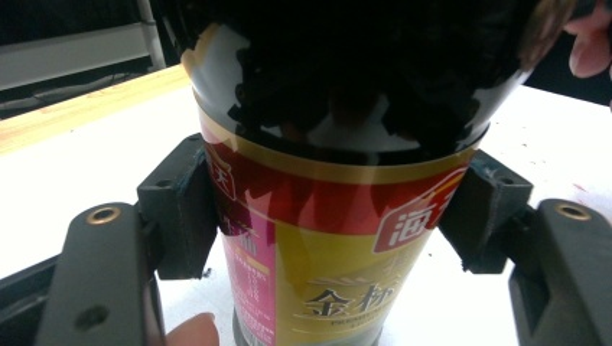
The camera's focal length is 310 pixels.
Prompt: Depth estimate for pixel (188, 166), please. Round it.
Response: approx. 3 in

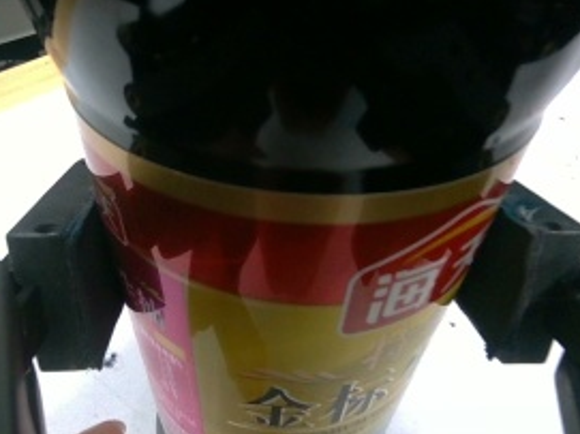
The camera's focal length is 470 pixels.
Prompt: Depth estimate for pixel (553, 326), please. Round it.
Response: approx. 3 in

